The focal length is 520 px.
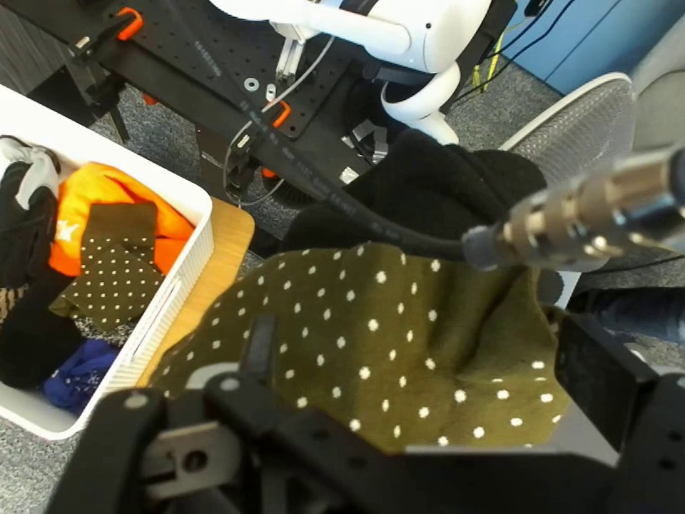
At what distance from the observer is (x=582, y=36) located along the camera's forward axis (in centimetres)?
166.8

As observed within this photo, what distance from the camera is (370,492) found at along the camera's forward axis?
0.077 m

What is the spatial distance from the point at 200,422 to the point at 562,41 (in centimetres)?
191.6

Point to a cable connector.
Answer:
(577,214)

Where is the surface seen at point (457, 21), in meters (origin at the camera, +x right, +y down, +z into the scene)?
(0.121, -0.249, 0.562)

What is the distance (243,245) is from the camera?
0.731 metres

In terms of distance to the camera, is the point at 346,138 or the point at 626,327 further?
the point at 626,327

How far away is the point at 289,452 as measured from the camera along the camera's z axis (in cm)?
8.8

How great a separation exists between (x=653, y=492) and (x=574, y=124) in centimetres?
25.4

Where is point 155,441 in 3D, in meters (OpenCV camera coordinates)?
(-0.036, 0.035, 0.098)

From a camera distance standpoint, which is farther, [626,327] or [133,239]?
[626,327]

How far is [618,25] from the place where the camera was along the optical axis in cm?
156.8

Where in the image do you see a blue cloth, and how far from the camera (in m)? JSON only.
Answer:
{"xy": [81, 374], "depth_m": 0.587}

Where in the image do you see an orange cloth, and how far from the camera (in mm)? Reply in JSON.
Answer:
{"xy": [99, 178], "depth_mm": 646}

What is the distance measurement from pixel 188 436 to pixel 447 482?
53mm

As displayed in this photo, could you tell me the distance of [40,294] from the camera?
23.26 inches

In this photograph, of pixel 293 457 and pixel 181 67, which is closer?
pixel 293 457

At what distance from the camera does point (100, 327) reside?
0.571 m

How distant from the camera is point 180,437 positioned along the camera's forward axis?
10.4cm

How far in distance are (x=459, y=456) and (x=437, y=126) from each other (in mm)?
597
